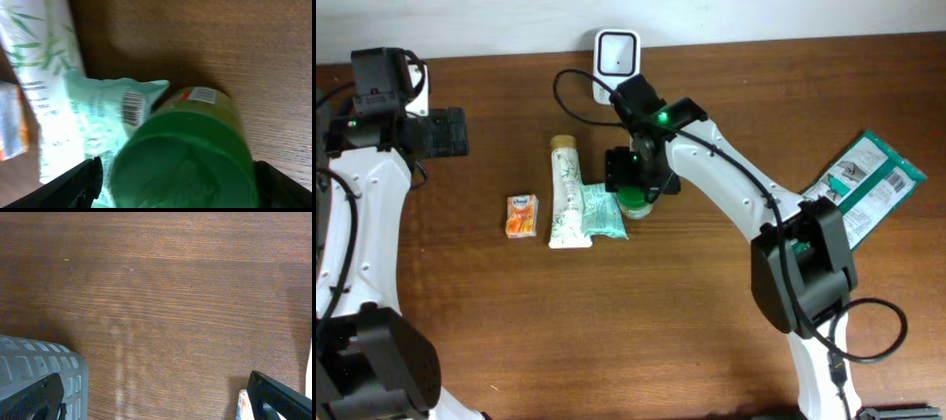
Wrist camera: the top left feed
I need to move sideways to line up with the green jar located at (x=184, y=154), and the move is 0.004 meters to the right.
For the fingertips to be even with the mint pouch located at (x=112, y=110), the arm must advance 0.039 meters.
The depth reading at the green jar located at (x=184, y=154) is 0.073 meters.
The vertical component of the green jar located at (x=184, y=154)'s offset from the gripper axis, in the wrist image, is 0.022 meters up.
